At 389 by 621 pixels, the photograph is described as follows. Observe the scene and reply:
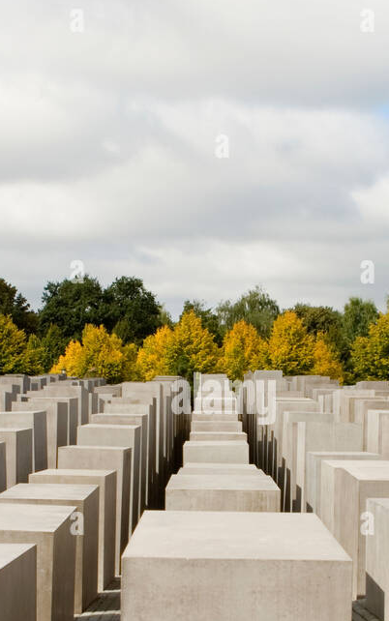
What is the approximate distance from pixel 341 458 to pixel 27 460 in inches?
270

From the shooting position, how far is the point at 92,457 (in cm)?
1808

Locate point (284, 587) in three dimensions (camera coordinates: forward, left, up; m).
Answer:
(6.02, -0.51, -1.56)

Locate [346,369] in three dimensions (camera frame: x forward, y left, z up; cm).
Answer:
(7176, -1003, -385)

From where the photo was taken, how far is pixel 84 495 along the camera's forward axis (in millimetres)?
14182

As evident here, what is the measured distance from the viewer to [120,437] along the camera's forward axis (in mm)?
20281

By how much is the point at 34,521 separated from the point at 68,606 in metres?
1.39

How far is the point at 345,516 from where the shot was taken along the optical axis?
44.3 ft

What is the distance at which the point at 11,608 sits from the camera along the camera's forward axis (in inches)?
360

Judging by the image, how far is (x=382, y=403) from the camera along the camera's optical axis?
103 ft

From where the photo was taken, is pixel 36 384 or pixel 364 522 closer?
pixel 364 522

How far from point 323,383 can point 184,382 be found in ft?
21.2

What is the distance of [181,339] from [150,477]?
32.7 meters

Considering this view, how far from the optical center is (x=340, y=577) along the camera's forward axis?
6041mm

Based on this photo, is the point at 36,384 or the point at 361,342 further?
the point at 361,342

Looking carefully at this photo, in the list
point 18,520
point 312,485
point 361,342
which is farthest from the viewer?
point 361,342

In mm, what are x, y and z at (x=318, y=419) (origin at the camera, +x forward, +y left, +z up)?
(22800, -2610, -2281)

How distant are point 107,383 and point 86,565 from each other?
45.8 metres

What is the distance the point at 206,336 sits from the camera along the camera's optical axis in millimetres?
60247

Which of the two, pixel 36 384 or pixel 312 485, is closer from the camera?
pixel 312 485

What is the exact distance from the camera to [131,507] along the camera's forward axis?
66.7 feet

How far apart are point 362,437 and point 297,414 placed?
9.53 ft

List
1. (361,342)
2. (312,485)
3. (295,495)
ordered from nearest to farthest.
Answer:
1. (312,485)
2. (295,495)
3. (361,342)
